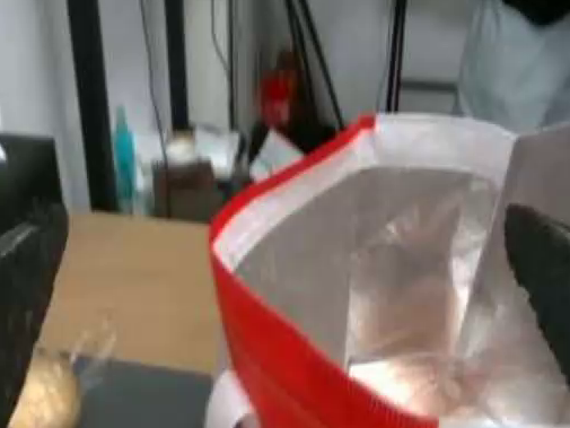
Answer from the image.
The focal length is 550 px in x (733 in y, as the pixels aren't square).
Prompt: Check whether the distance from the camera to point column 419, row 63 exceeds 500 cm.
Response: Nope.

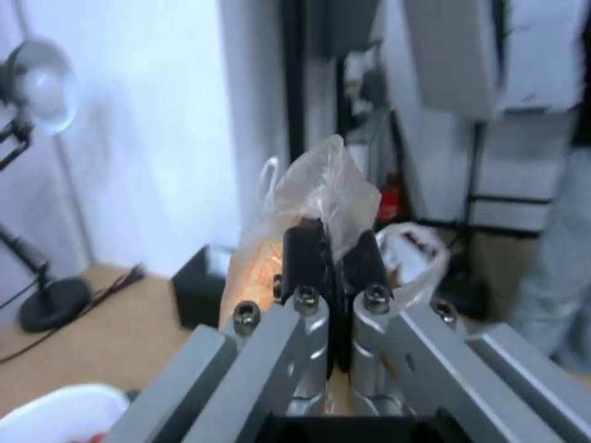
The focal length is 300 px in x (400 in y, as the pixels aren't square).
Prompt: Check whether the distance from the camera to point column 241, row 26 exceeds 20 cm.
Response: Yep.

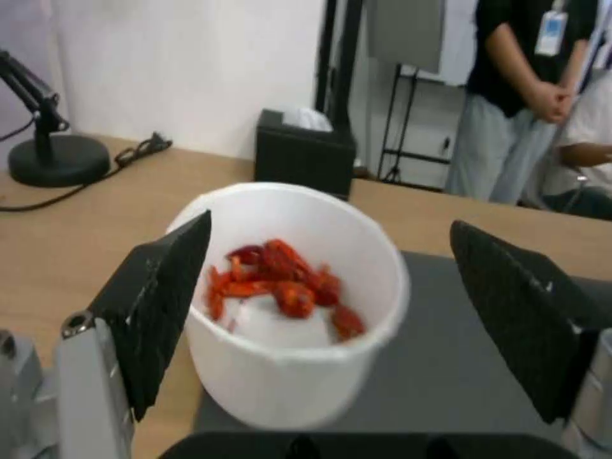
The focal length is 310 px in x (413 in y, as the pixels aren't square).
Prompt: Check whether the distance from the camera to the bowl near column 287, row 382 exceeds 51 cm.
Response: Nope.

